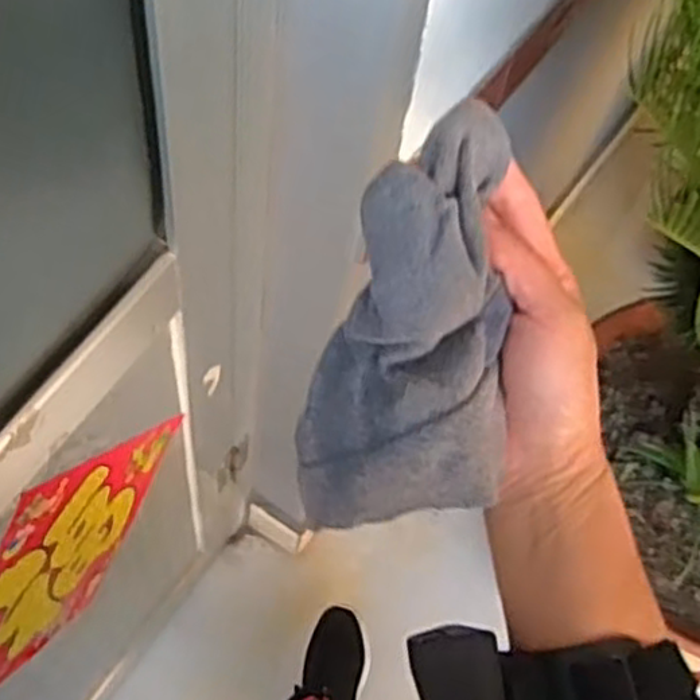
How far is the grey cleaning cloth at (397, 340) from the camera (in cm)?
36.3
